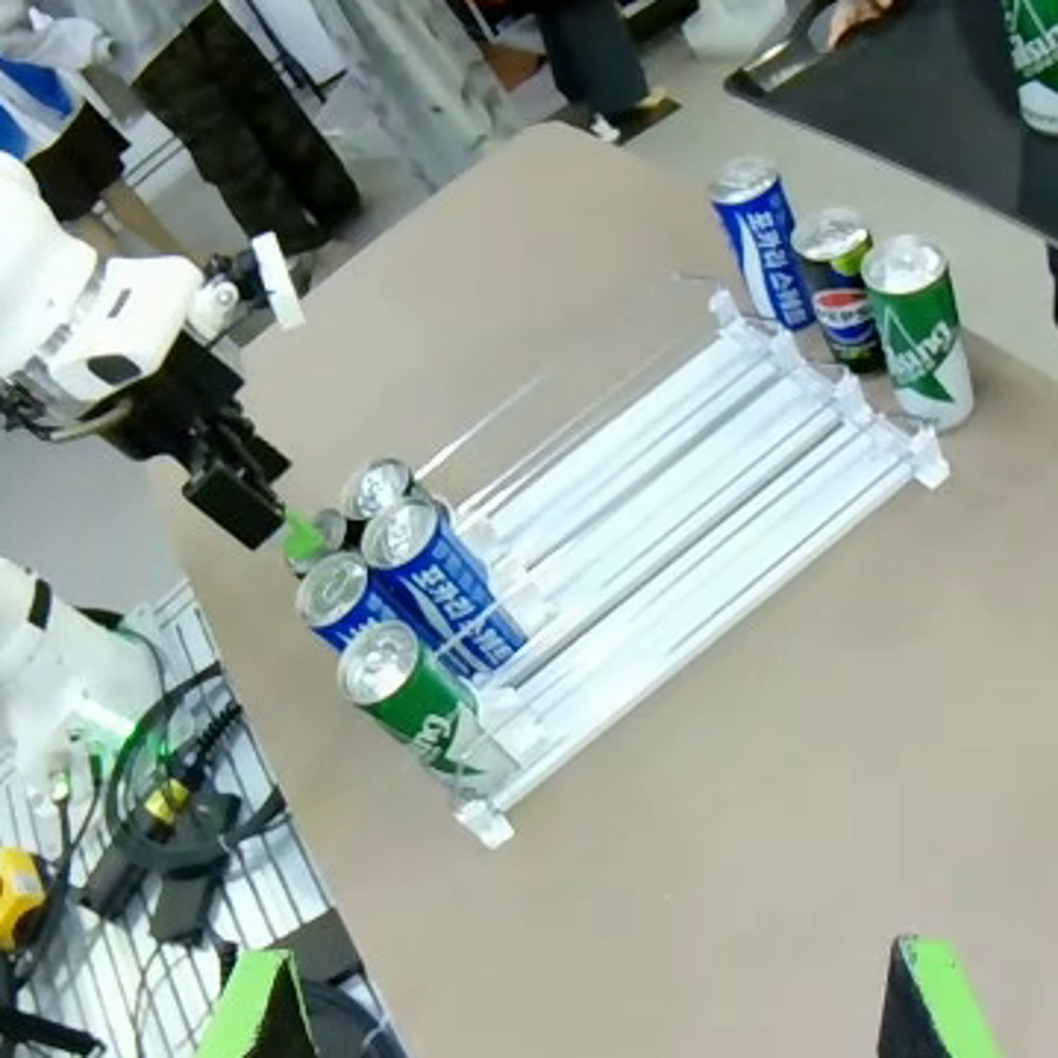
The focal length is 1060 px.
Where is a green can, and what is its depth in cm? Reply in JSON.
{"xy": [392, 677], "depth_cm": 56.2}
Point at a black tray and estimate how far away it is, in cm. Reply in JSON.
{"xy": [915, 89], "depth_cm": 62.7}
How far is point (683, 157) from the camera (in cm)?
252.9
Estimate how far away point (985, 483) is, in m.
0.648
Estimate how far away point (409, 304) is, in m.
1.011
